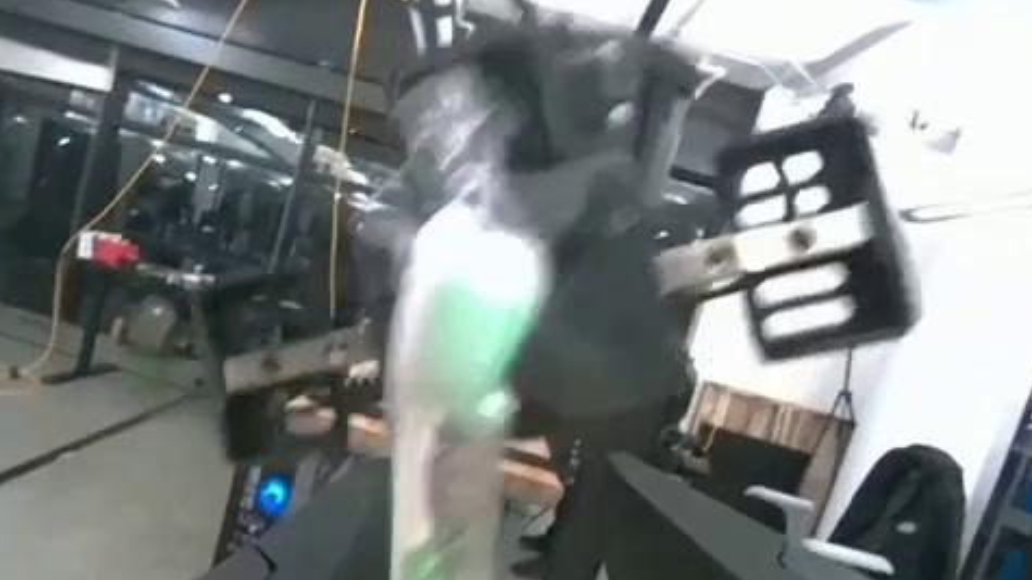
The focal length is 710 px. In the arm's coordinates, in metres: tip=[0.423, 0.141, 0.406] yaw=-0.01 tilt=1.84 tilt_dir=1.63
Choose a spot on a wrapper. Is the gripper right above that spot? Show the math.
Wrapper: at (446, 398)
Where the gripper would land: (503, 483)
Gap right in the picture ≈ -0.012 m
Gap up in the picture ≈ -0.005 m (measured parallel to the ground, though from here the point appears above the landing spot)
Picture right, in the arm's axes = (cos(yaw), sin(yaw)) = (cos(-0.01), sin(-0.01)) = (1.000, -0.010)
Picture up, in the arm's axes = (-sin(yaw), cos(yaw)) = (0.010, 1.000)
Move = gap right · picture right + gap up · picture up = -0.012 · (1.000, -0.010) + (-0.005) · (0.010, 1.000) = (-0.012, -0.005) m
New position = tip + move = (0.423, 0.141) + (-0.012, -0.005) = (0.411, 0.136) m
Distance to move = √((-0.012)² + (-0.005)²) = 0.013 m
Lined up (within 0.02 m)? 0.013 < 0.02, so yes
